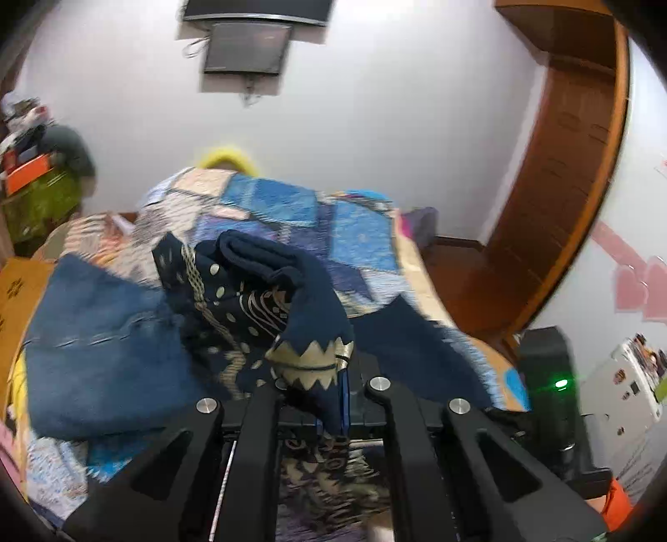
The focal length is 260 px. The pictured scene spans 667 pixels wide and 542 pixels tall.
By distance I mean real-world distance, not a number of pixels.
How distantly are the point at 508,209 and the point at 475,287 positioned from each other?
2.621ft

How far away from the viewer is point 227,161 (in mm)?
1179

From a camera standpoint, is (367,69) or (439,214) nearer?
(367,69)

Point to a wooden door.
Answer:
(567,167)

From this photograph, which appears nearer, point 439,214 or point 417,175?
point 417,175

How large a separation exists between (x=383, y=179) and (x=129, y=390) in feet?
5.250

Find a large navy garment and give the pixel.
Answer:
[267, 292]

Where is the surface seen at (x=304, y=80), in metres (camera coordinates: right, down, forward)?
(-0.155, -0.951, 1.032)

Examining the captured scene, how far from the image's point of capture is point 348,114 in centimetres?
120.9

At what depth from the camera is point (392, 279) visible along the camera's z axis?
0.620 meters

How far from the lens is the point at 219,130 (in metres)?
1.083

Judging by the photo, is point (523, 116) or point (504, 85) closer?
point (504, 85)

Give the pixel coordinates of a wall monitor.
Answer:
[246, 46]

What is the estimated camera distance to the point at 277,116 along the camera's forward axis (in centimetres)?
112.8

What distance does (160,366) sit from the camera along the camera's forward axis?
7.59 inches

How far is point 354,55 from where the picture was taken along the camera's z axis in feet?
3.241

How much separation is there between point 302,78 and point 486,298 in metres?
1.741

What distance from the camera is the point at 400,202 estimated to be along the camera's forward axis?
1666 mm

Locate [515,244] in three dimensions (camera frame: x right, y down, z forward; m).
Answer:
(1.447, -0.201, 1.674)

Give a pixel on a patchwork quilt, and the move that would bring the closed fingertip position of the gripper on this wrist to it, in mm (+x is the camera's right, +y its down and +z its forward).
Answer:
(292, 213), offset (-106, -176, 498)

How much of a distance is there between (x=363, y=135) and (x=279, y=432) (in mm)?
1491
